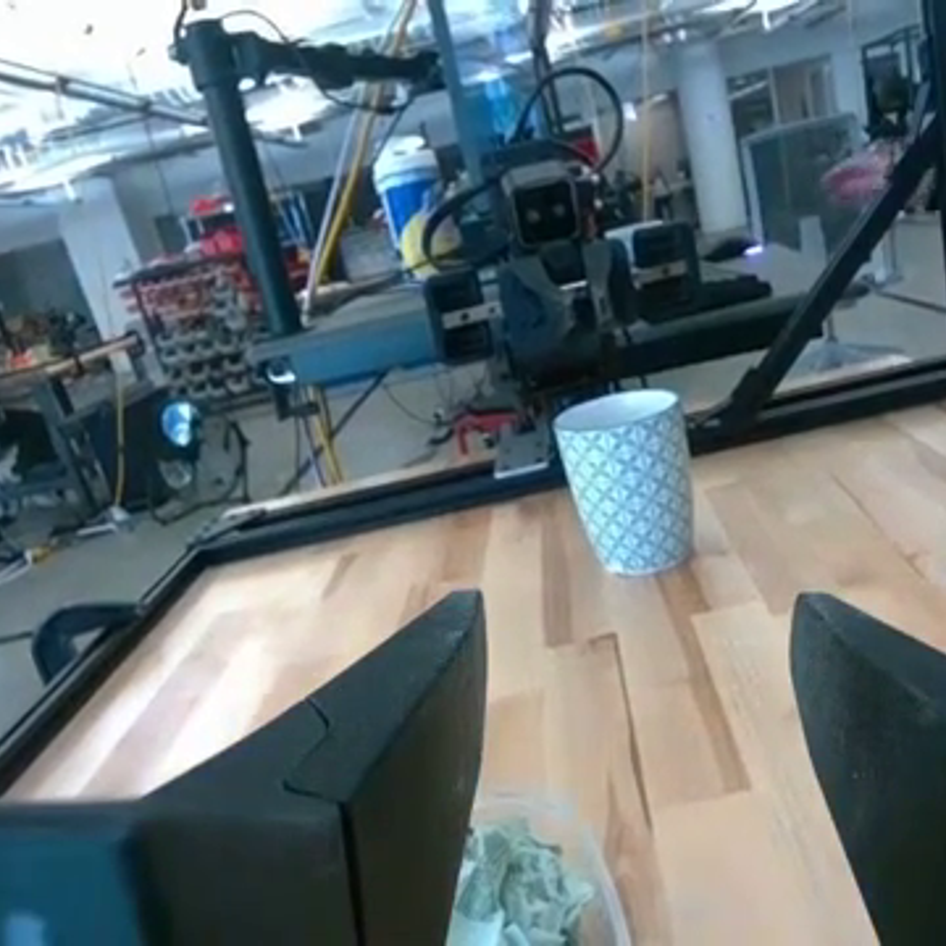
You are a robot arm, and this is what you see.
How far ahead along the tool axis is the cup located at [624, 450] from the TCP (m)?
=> around 0.324 m
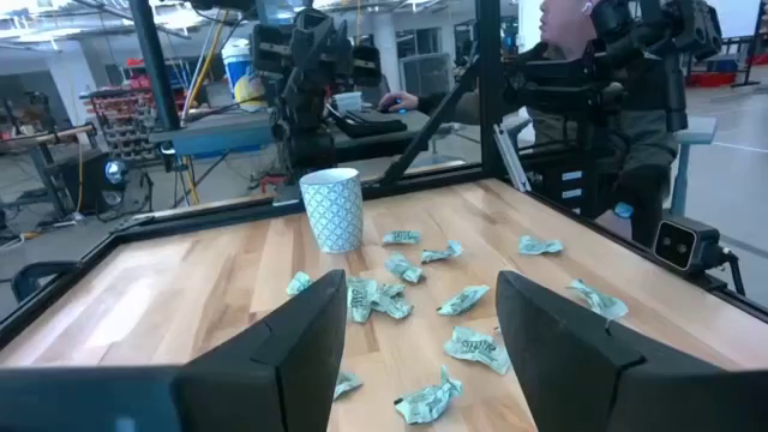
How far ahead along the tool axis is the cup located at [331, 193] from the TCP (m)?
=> around 0.380 m
